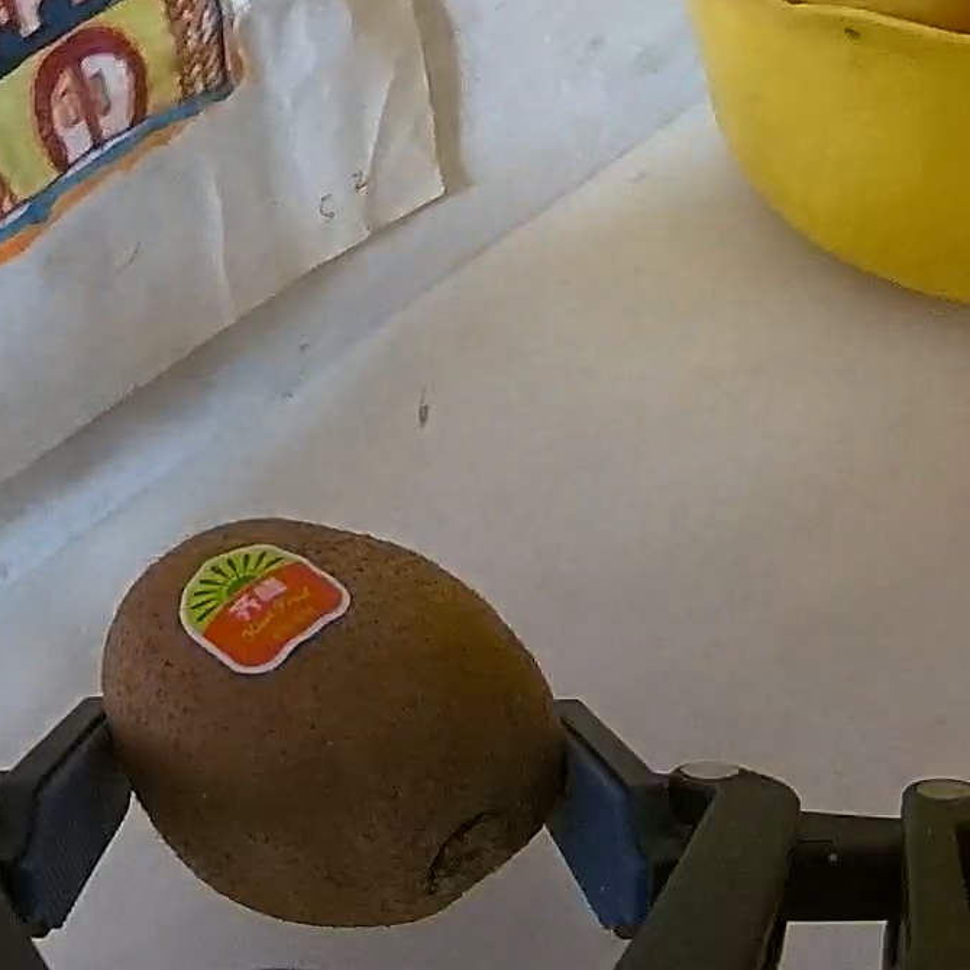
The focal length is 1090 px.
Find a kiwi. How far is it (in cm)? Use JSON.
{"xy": [358, 743], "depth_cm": 10.8}
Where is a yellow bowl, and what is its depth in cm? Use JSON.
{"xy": [969, 168], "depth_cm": 20.4}
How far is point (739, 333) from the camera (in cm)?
26.9
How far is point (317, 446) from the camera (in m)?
0.273
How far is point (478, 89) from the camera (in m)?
0.297
